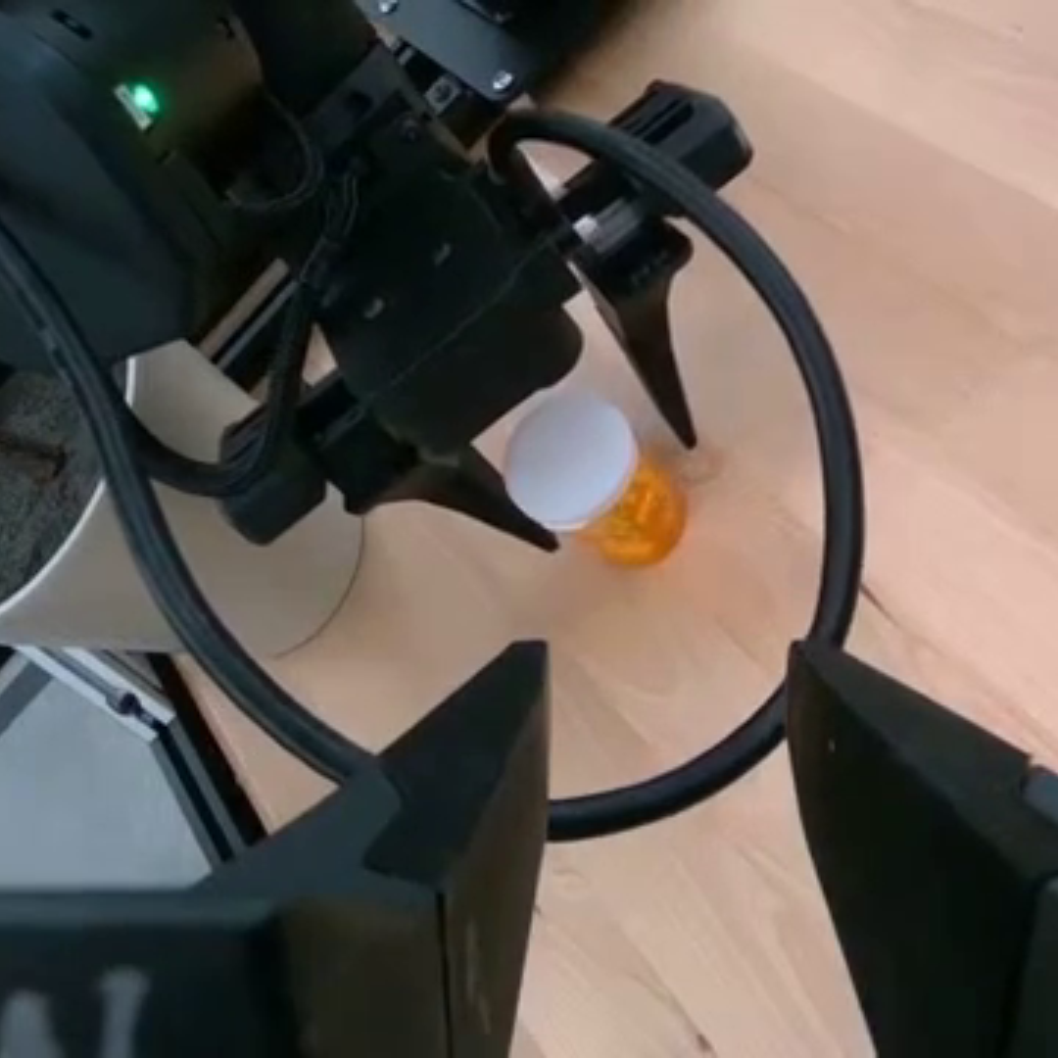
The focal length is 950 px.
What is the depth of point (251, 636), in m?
0.382
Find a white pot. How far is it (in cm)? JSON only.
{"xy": [277, 586], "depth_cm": 37.5}
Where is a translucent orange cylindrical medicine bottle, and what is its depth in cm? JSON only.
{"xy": [589, 486], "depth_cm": 29.6}
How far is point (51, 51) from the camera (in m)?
0.152
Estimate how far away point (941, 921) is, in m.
0.071
